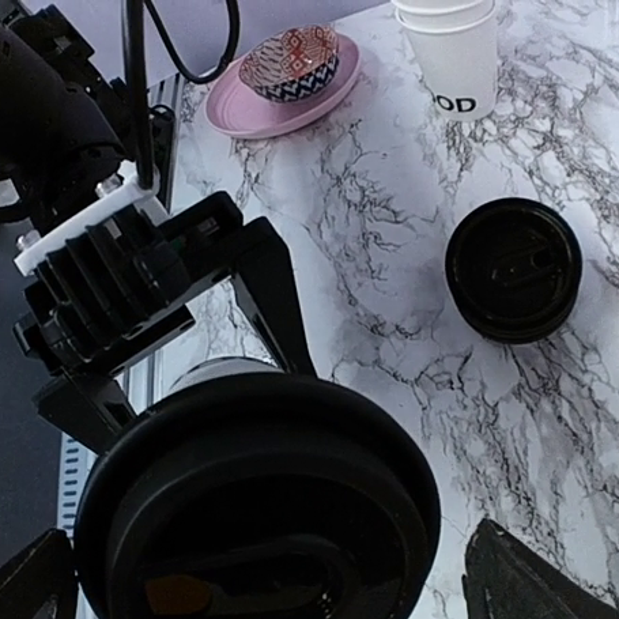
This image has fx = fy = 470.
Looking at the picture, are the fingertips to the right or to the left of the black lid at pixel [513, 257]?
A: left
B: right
A
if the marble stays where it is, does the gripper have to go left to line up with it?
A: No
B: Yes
A
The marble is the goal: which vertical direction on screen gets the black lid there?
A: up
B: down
B
